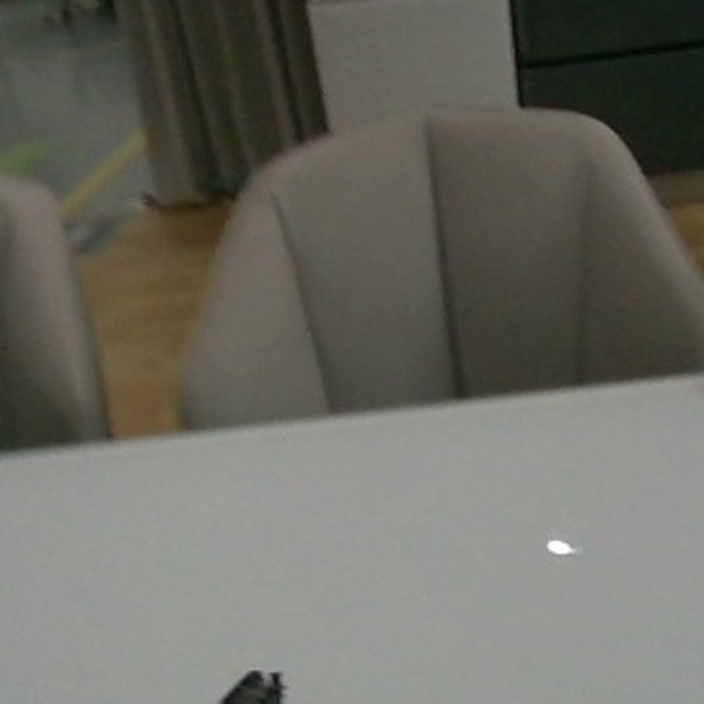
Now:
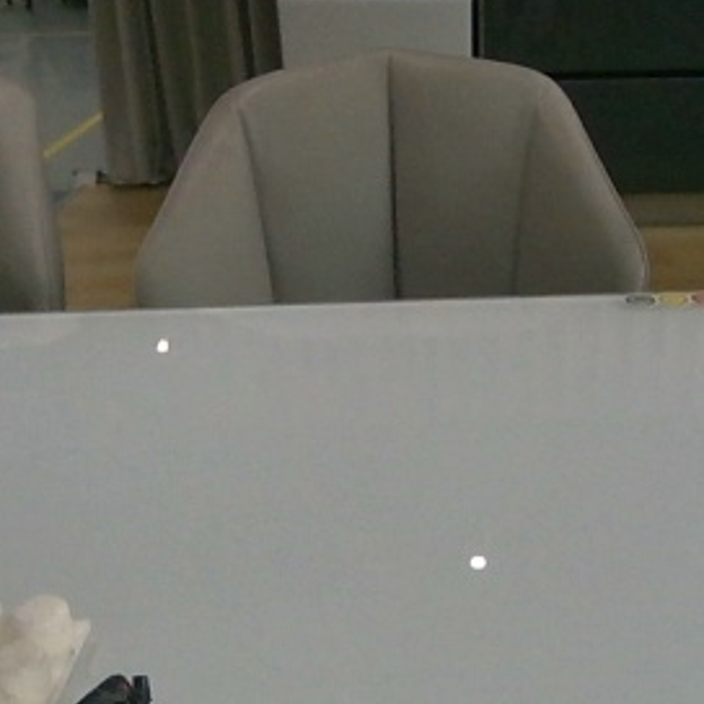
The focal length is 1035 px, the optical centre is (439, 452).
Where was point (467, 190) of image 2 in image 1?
[522, 256]
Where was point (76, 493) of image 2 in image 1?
[130, 690]
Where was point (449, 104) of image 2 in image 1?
[495, 165]
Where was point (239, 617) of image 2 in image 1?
out of view
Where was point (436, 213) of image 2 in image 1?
[491, 283]
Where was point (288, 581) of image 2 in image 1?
out of view
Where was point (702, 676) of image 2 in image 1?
out of view
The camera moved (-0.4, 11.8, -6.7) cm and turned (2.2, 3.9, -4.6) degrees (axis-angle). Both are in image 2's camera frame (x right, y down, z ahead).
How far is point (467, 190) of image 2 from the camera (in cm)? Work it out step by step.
In image 1: (522, 256)
Lens distortion: small
With the camera's turn undone = (522, 256) rotated by (-2.2, -3.9, 4.6) degrees = (465, 302)
Parallax in y = 302 - 190 = 112 px
Pixels from centre = 302 - 452 = -150 px
Depth = (focal length × move down - pixels from centre × move ahead) / parallax = (1035 × 11.8 - (-150) × (-6.7)) / 112 = (12213 - 1005) / 112 = 11208 / 112 = 100.1 cm
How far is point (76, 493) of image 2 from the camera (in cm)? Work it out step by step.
In image 1: (130, 690)
Lens distortion: small
With the camera's turn undone = (130, 690) rotated by (-2.2, -3.9, 4.6) degrees = (28, 709)
Parallax in y = 709 - 493 = 216 px
Pixels from centre = 709 - 452 = 257 px
Depth = (focal length × move down - pixels from centre × move ahead) / parallax = (1035 × 11.8 - 257 × (-6.7)) / 216 = (12213 - (-1721.9)) / 216 = 13934.9 / 216 = 64.5 cm
